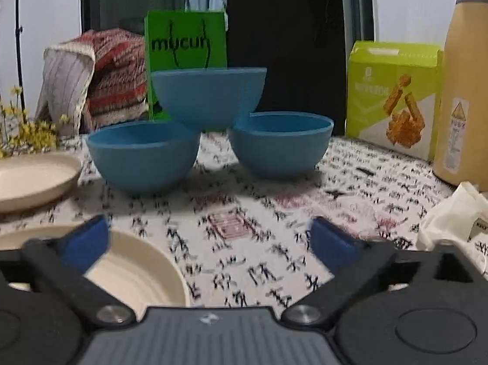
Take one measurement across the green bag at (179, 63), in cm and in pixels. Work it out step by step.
True size: about 17.6 cm
Edges: (146, 65), (226, 62)
Apparent size = sqrt((226 - 146)^2 + (65 - 62)^2) = 80 px
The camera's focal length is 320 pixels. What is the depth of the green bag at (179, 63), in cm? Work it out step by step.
Depth = focal length * true size / apparent size = 320 * 17.6 / 80 = 70.4 cm
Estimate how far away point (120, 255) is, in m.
0.239
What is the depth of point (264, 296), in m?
0.211
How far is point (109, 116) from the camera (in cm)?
121.0
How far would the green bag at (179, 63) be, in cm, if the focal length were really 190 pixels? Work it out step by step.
Depth = focal length * true size / apparent size = 190 * 17.6 / 80 = 41.8 cm
